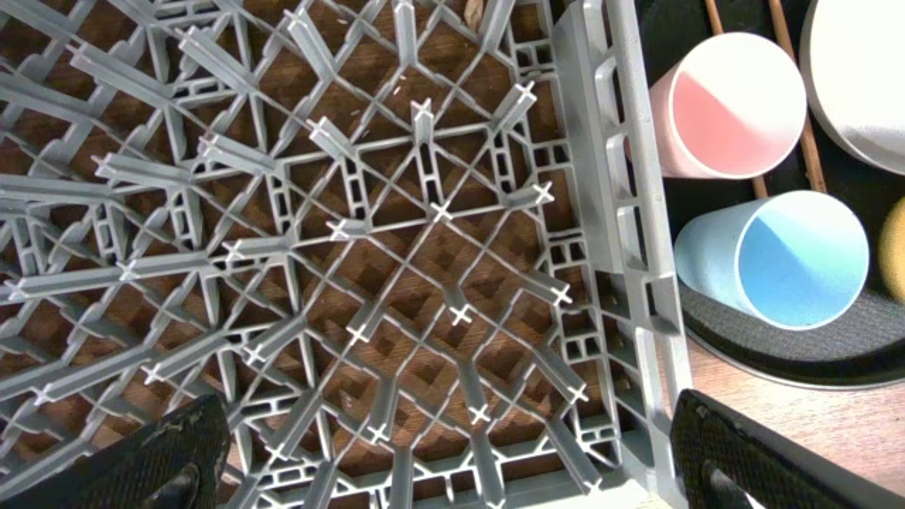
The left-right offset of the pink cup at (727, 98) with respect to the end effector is 6.2in right.
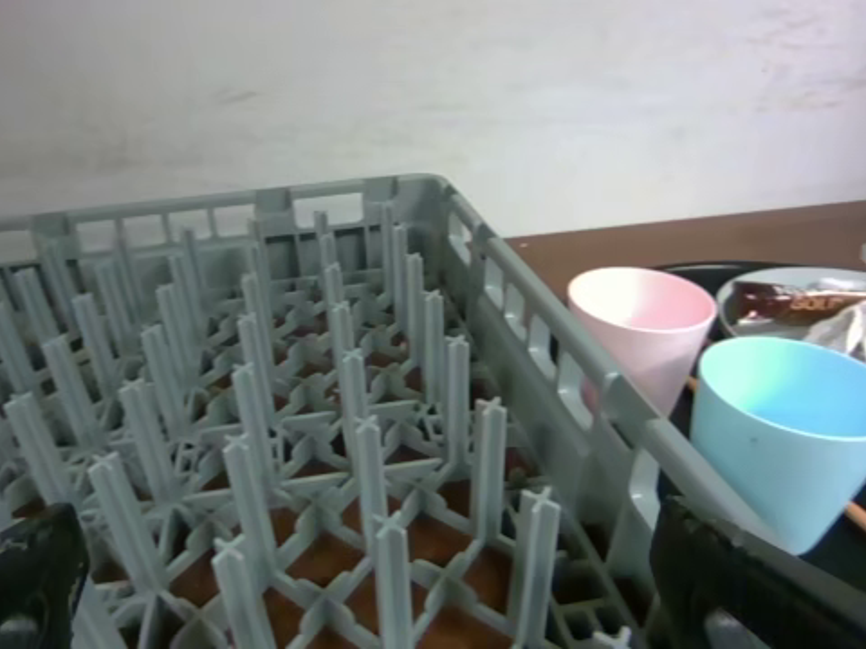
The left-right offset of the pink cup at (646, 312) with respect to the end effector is 6.6in right.
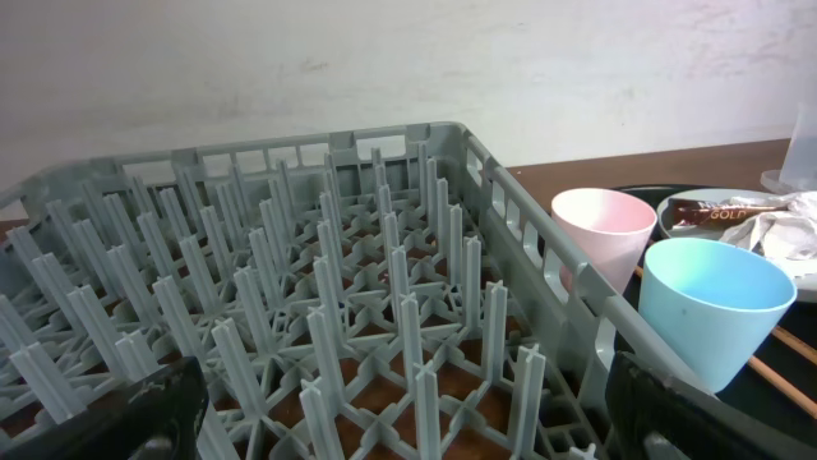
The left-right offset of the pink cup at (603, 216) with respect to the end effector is 6.6in right.
